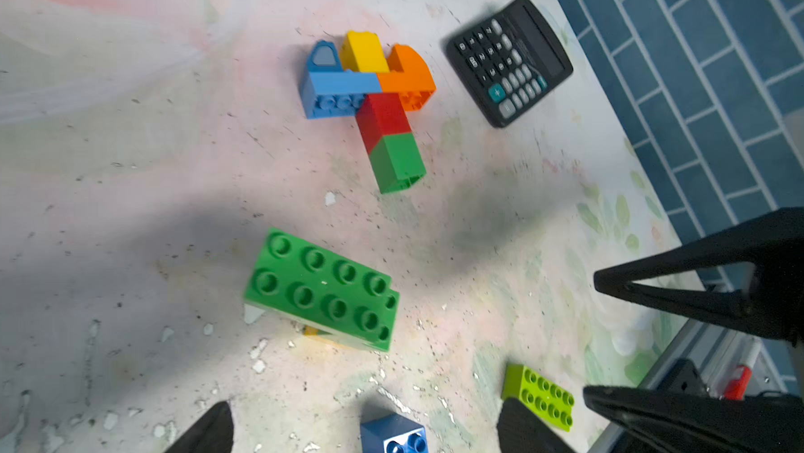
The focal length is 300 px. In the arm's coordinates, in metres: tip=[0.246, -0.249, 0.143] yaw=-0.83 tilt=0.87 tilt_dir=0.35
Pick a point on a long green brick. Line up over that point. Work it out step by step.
Long green brick: pixel (322, 288)
Spot straight below the gripper: (287, 369)
Error right in the image ≈ -0.005 m, ignoring height (the point only appears right of the landing spot because of the viewpoint)
Error up in the image ≈ 0.039 m
Image right, in the arm's axes = (cos(yaw), sin(yaw)) = (cos(-0.83), sin(-0.83)) = (0.675, -0.738)
Image up, in the arm's axes = (-sin(yaw), cos(yaw)) = (0.738, 0.675)
Move = error right × image right + error up × image up = -0.005 × (0.675, -0.738) + 0.039 × (0.738, 0.675) = (0.025, 0.030) m
Target = tip + move = (0.246, -0.249) + (0.025, 0.030) = (0.271, -0.219) m
Distance to move = √(0.025² + 0.030²) = 0.039 m
Already lined up (within 0.02 m)? 0.039 ≥ 0.02, so no
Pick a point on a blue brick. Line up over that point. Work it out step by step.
Blue brick: pixel (396, 450)
Spot straight below the gripper: (287, 369)
Error right in the image ≈ 0.064 m
Error up in the image ≈ -0.044 m
Image right, in the arm's axes = (cos(yaw), sin(yaw)) = (cos(-0.83), sin(-0.83)) = (0.675, -0.738)
Image up, in the arm's axes = (-sin(yaw), cos(yaw)) = (0.738, 0.675)
Move = error right × image right + error up × image up = 0.064 × (0.675, -0.738) + (-0.044) × (0.738, 0.675) = (0.011, -0.077) m
Target = tip + move = (0.246, -0.249) + (0.011, -0.077) = (0.257, -0.326) m
Distance to move = √(0.011² + (-0.077)²) = 0.078 m
Already lined up (within 0.02 m)? 0.078 ≥ 0.02, so no
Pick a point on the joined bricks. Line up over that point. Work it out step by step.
Joined bricks: pixel (384, 115)
Spot straight below the gripper: (287, 369)
Error right in the image ≈ 0.062 m
Error up in the image ≈ 0.190 m
Image right, in the arm's axes = (cos(yaw), sin(yaw)) = (cos(-0.83), sin(-0.83)) = (0.675, -0.738)
Image up, in the arm's axes = (-sin(yaw), cos(yaw)) = (0.738, 0.675)
Move = error right × image right + error up × image up = 0.062 × (0.675, -0.738) + 0.190 × (0.738, 0.675) = (0.182, 0.082) m
Target = tip + move = (0.246, -0.249) + (0.182, 0.082) = (0.428, -0.167) m
Distance to move = √(0.182² + 0.082²) = 0.200 m
Already lined up (within 0.02 m)? 0.200 ≥ 0.02, so no
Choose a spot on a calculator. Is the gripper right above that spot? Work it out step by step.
Calculator: pixel (510, 60)
Spot straight below the gripper: (287, 369)
Error right in the image ≈ 0.242 m
Error up in the image ≈ 0.322 m
Image right, in the arm's axes = (cos(yaw), sin(yaw)) = (cos(-0.83), sin(-0.83)) = (0.675, -0.738)
Image up, in the arm's axes = (-sin(yaw), cos(yaw)) = (0.738, 0.675)
Move = error right × image right + error up × image up = 0.242 × (0.675, -0.738) + 0.322 × (0.738, 0.675) = (0.401, 0.039) m
Target = tip + move = (0.246, -0.249) + (0.401, 0.039) = (0.647, -0.210) m
Distance to move = √(0.401² + 0.039²) = 0.403 m
Lined up (within 0.02 m)? 0.403 ≥ 0.02, so no
